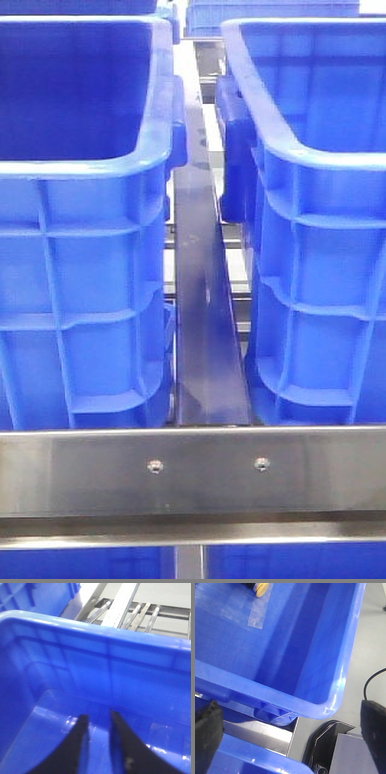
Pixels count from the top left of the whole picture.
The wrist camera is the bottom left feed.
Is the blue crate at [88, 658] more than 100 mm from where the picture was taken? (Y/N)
Y.

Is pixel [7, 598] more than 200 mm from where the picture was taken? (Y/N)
Y.

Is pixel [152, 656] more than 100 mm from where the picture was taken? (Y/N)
Y.

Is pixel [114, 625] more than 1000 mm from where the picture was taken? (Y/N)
N.

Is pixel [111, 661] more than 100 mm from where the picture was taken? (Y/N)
Y.

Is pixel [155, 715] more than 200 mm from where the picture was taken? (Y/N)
Y.

